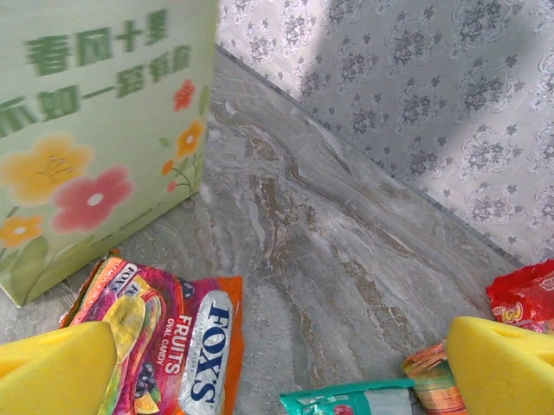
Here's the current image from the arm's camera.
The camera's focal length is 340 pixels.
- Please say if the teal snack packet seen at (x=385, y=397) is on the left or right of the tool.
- right
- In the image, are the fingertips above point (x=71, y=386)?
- yes
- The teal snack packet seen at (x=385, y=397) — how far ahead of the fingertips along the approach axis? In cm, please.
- 12.6 cm
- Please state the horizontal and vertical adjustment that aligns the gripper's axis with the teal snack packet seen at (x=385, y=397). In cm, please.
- right by 9.4 cm, down by 20.5 cm
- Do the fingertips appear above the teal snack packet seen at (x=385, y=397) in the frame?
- yes
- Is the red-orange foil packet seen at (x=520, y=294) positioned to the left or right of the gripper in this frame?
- right
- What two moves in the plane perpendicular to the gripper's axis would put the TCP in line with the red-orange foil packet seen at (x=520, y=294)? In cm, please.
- right by 28.2 cm, down by 18.6 cm
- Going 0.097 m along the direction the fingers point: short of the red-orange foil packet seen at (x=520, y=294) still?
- yes
